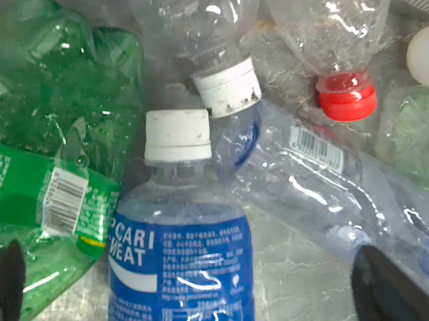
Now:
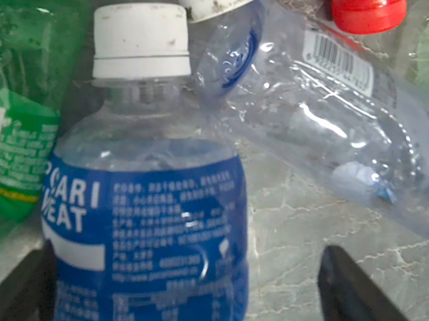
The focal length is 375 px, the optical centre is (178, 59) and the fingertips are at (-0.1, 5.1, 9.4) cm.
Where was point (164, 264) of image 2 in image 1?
[196, 289]
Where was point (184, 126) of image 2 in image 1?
[207, 193]
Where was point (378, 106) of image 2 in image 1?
[348, 181]
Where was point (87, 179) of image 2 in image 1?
[145, 229]
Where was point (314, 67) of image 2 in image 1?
[298, 152]
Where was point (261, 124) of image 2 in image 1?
[262, 193]
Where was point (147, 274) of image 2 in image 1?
[184, 296]
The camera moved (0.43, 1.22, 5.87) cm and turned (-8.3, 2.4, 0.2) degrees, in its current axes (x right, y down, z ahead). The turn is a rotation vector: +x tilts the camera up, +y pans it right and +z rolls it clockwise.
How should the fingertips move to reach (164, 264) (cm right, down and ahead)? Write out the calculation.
Same point in image 1: (196, 289)
Lens distortion: small, but non-square pixels can throw off triangulation
Estimated depth ≈ 9.4 cm
Right of the camera ≈ -0.4 cm
Down from the camera ≈ 4.8 cm
Offset = (right, down, depth) - fingertips = (-0.4, 4.8, 9.4) - (-0.1, 5.1, 9.4) = (-0.3, -0.3, 0.0) cm
Between the fingers? yes
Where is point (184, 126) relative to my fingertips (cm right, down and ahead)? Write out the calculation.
Same point in image 1: (207, 193)
Lens distortion: small
With the camera's turn undone = (207, 193) rotated by (8.3, -2.4, -0.2) degrees = (191, 134)
Disparity in y = 134 - 126 = 8 px, too small to triangulate
Estimated depth ≈ 11.3 cm
Right of the camera = (x - centre x) · depth / focal length = (184 - 178) · 11.3 / 375 = 0.2 cm
Down from the camera = (y - centre y) · depth / focal length = (126 - 59) · 11.3 / 375 = 2.0 cm
Offset = (right, down, depth) - fingertips = (0.2, 2.0, 11.3) - (-0.1, 5.1, 9.4) = (0.3, -3.1, 1.9) cm
Between the fingers? no
